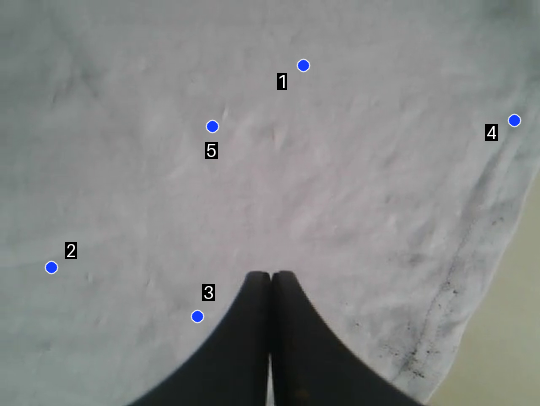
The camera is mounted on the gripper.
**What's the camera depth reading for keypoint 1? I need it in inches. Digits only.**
8.2

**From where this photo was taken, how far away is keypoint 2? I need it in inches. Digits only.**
9.2

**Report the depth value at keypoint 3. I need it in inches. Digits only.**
9.2

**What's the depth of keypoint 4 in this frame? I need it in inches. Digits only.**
8.1

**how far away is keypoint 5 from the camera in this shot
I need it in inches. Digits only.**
8.5

